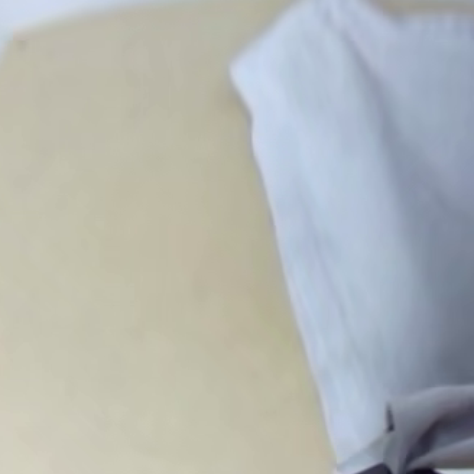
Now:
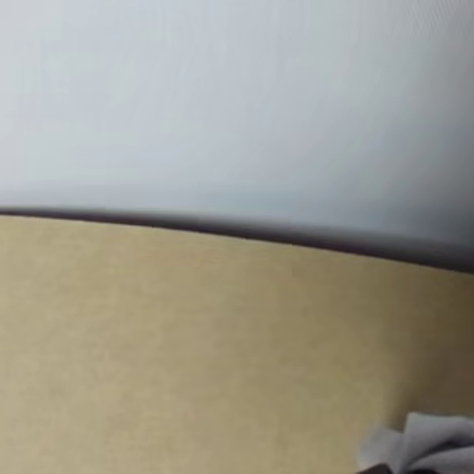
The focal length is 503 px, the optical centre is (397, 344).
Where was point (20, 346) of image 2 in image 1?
[137, 38]
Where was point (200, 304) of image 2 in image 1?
[229, 9]
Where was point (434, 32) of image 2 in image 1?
out of view
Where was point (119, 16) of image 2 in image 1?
out of view
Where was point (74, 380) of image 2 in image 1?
[169, 42]
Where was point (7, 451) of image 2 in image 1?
[133, 72]
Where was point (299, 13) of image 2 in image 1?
out of view
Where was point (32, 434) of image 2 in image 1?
[147, 63]
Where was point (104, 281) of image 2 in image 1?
[180, 10]
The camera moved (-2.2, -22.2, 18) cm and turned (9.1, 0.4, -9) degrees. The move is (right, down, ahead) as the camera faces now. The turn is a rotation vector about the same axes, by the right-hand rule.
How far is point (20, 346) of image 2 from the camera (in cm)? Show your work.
Match in image 1: (137, 38)
Lens distortion: too large to triangulate
Estimated depth ≈ 15.6 cm
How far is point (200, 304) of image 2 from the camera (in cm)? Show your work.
Match in image 1: (229, 9)
Lens distortion: too large to triangulate
Estimated depth ≈ 18.3 cm
